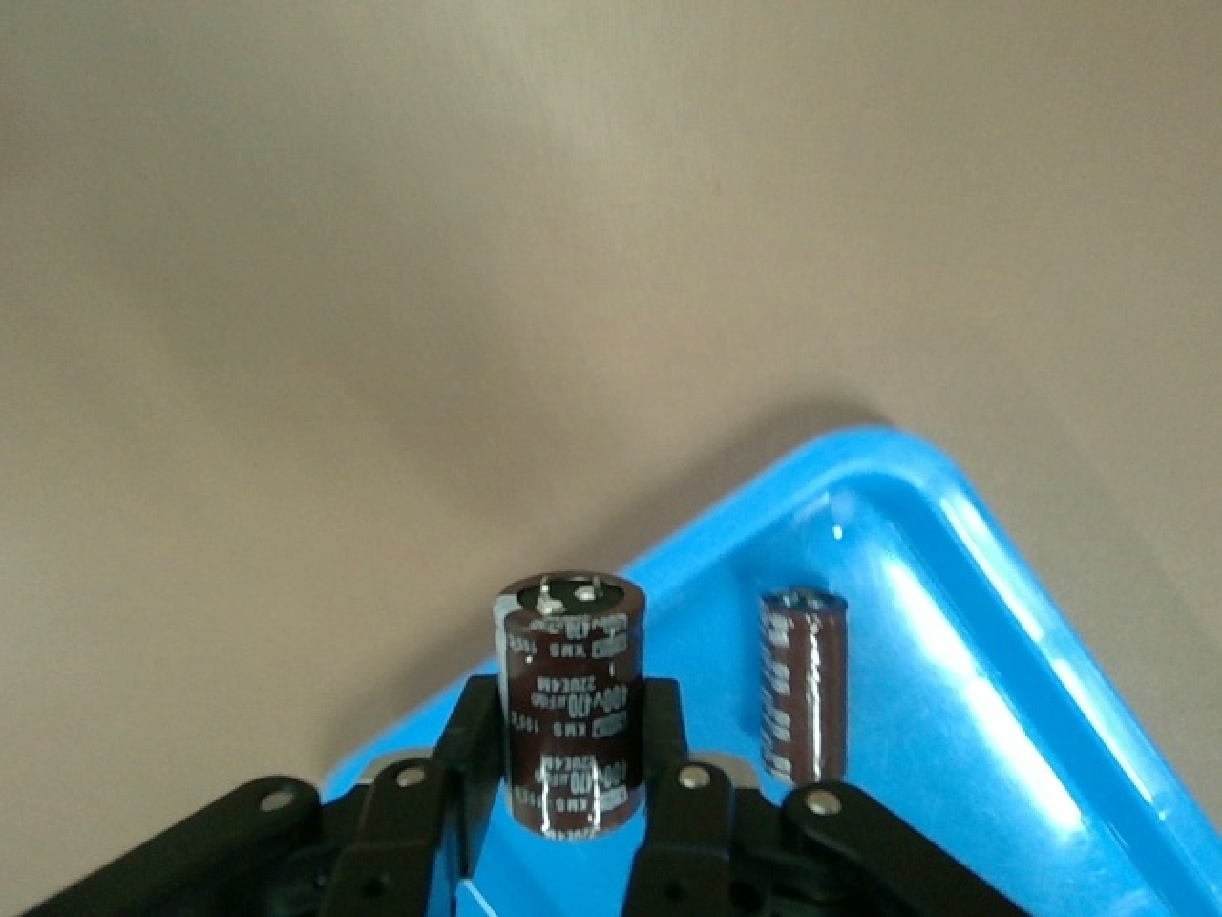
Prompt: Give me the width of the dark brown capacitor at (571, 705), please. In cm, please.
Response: approximately 2.7 cm

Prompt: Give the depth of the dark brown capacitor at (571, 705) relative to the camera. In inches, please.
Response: approximately 5.4 in

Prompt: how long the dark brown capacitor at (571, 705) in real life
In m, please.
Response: approximately 0.052 m

